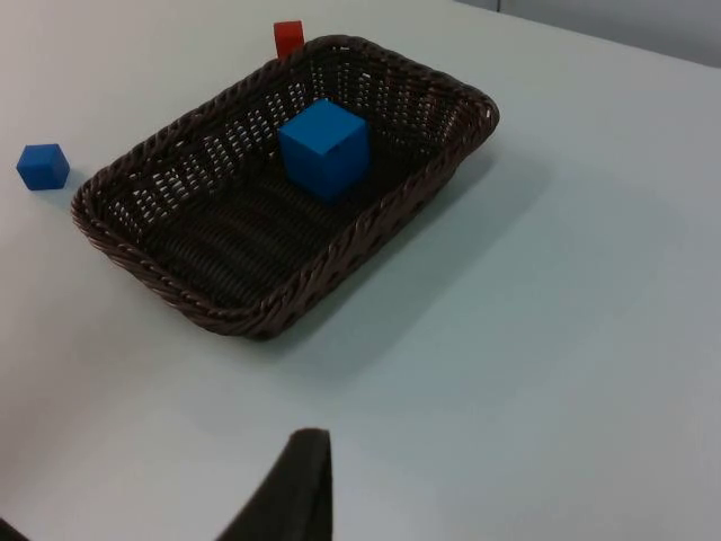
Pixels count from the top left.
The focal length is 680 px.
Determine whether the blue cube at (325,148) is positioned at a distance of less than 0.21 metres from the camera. no
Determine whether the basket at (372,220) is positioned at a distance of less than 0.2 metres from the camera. no
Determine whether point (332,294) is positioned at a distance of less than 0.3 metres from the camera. no
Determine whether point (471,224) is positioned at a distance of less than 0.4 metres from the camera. no
